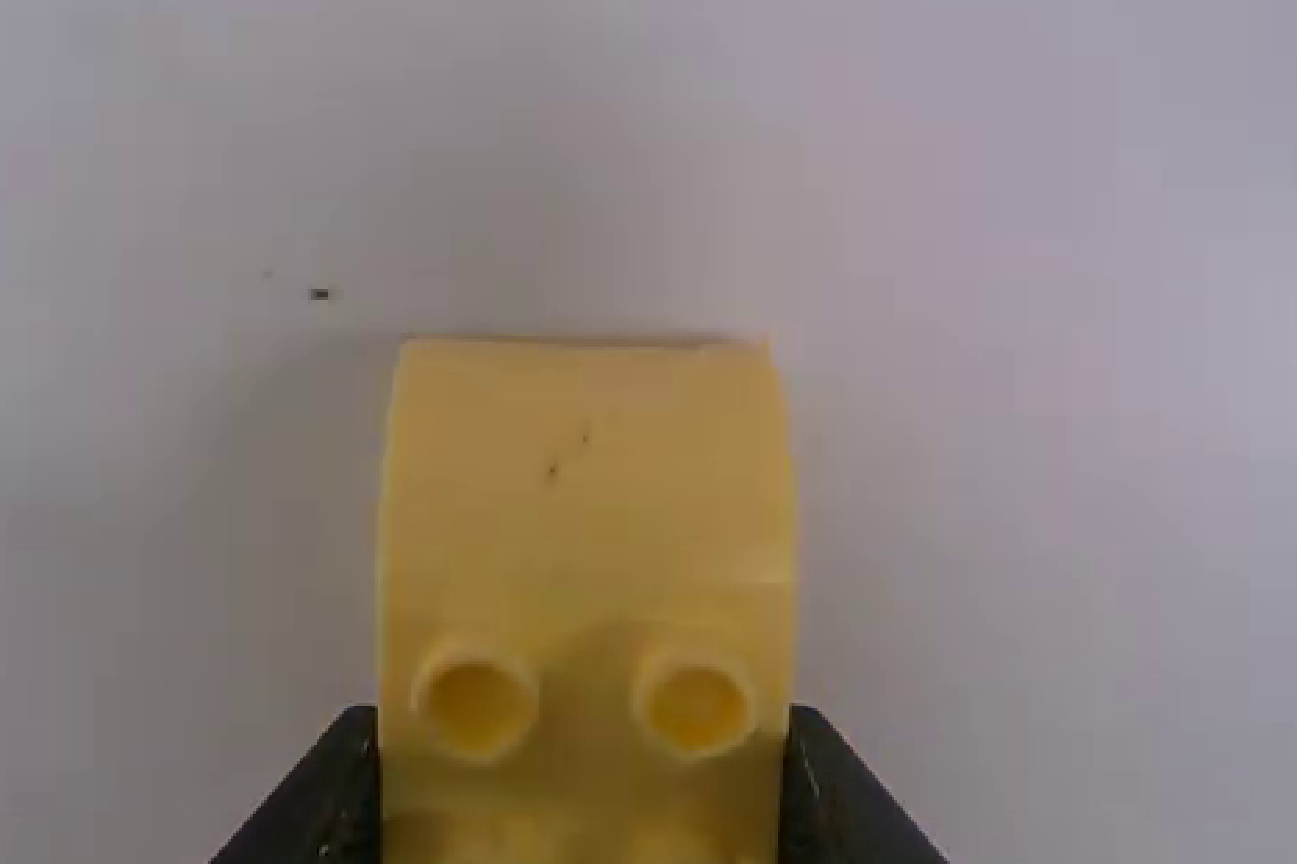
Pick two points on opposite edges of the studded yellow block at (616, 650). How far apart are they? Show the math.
True size ≈ 3.1 cm
Endpoints: (378, 648), (789, 653)
Apparent size = √((789 - 378)² + (653 - 648)²) = 411 px
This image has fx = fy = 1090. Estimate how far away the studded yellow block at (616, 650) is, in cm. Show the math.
Distance from the camera = focal length × true size / apparent size = 1090 × 3.1 / 411 = 8.2 cm
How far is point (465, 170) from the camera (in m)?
0.097
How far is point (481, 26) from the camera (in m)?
0.095
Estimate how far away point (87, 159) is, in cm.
9.5
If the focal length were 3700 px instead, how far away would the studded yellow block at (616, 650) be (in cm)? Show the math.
Distance from the camera = focal length × true size / apparent size = 3700 × 3.1 / 411 = 27.9 cm
